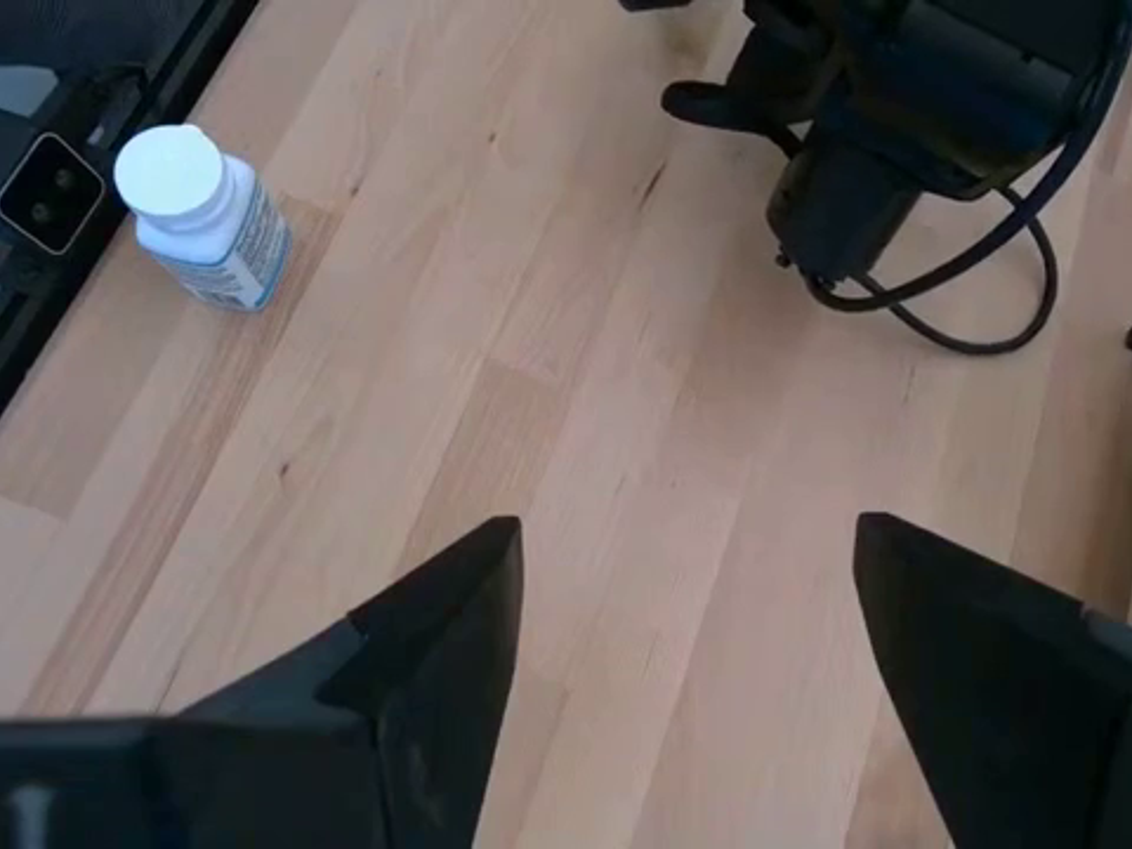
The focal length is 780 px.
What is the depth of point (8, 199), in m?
0.32
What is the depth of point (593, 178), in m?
0.41
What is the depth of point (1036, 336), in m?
0.42
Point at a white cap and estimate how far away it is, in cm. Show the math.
Location: (168, 168)
Opposite edges: (114, 174), (222, 174)
Size in the image = 222 − 114 = 108 px
Physical size ≈ 4.0 cm
Depth = focal length × physical size / size in the image = 780 × 4.0 / 108 = 28.9 cm
